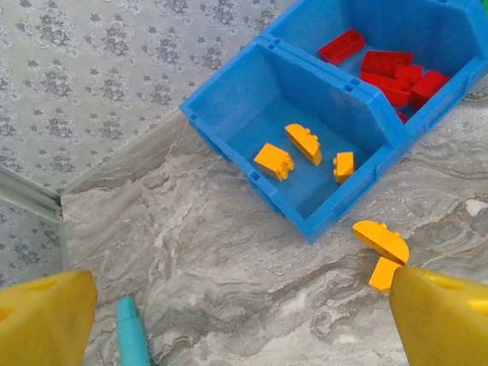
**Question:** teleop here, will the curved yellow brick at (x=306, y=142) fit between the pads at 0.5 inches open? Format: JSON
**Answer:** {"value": false}

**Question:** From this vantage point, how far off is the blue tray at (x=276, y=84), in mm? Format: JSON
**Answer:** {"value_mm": 530}

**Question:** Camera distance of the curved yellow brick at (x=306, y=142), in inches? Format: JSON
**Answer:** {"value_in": 17.6}

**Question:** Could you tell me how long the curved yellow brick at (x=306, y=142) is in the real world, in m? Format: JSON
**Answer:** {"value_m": 0.064}

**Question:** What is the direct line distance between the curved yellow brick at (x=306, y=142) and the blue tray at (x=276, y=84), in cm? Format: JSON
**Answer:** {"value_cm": 12.9}

